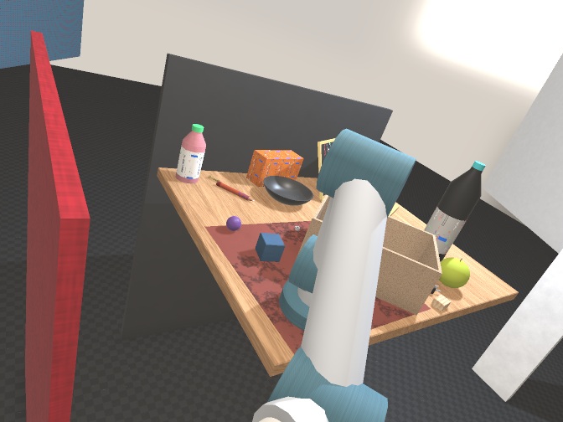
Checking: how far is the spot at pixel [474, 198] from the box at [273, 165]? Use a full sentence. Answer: The actual distance between the spot at pixel [474, 198] and the box at [273, 165] is close to 23.1 inches.
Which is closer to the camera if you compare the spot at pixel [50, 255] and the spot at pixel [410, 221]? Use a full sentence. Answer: Of the spot at pixel [50, 255] and the spot at pixel [410, 221], the one in front from the camera's view is the spot at pixel [50, 255].
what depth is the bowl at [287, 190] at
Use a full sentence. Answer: From the viewpoint of this photo, the bowl at [287, 190] is 47.6 inches away.
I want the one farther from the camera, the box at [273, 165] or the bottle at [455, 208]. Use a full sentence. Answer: Seen from the camera, of the box at [273, 165] and the bottle at [455, 208] the further one is the box.
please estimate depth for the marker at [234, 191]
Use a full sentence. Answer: The camera depth at the marker at [234, 191] is 42.5 inches.
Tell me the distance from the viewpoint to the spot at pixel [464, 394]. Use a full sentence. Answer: The spot at pixel [464, 394] lies at roughly 67.2 inches from the camera.
